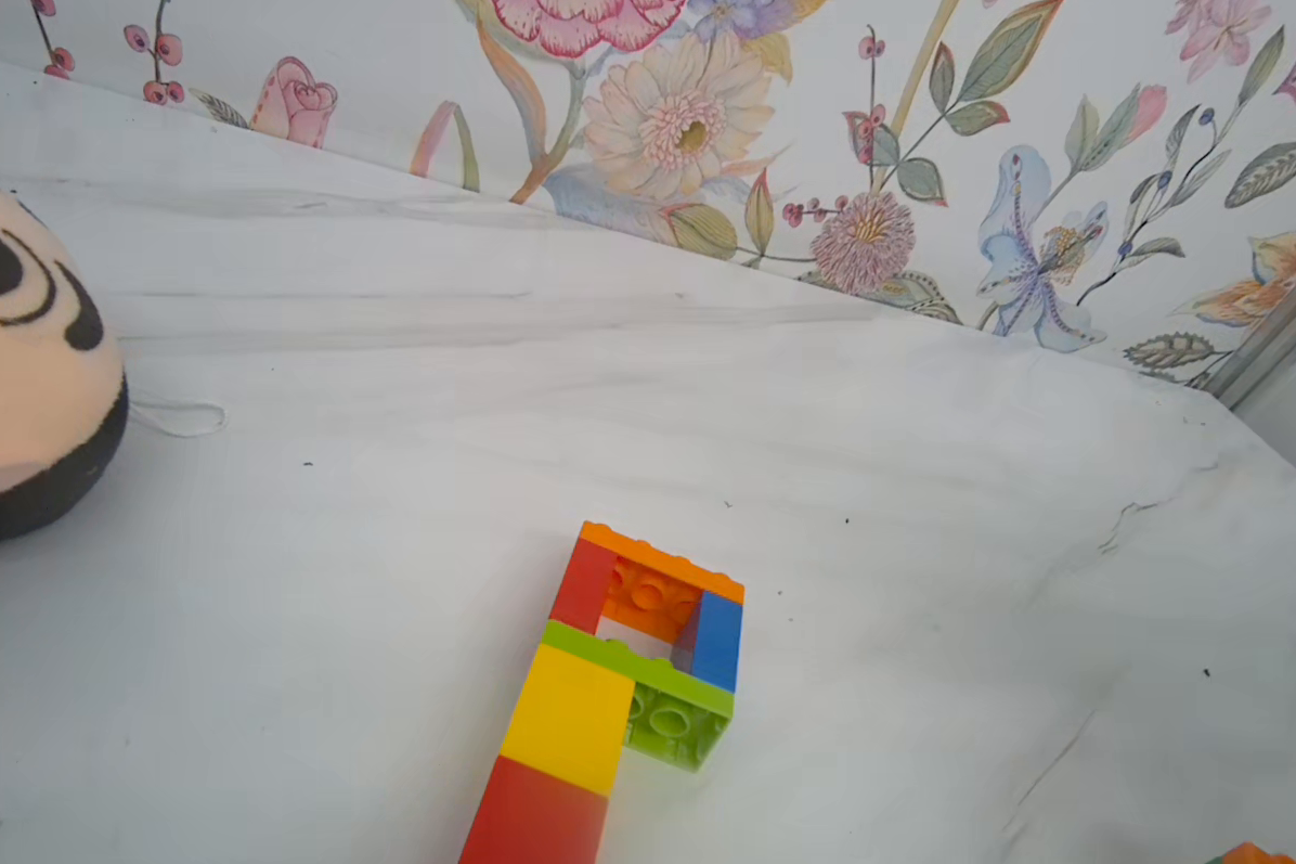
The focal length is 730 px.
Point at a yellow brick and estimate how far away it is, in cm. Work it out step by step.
Location: (567, 732)
Edges: (553, 775), (595, 663)
Size in the image = √((595 - 553)² + (775 - 663)²) = 120 px
True size ≈ 3.4 cm
Distance = focal length · true size / size in the image = 730 · 3.4 / 120 = 20.7 cm
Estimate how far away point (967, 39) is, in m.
0.534
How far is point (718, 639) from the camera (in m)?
0.244
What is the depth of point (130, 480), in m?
0.253
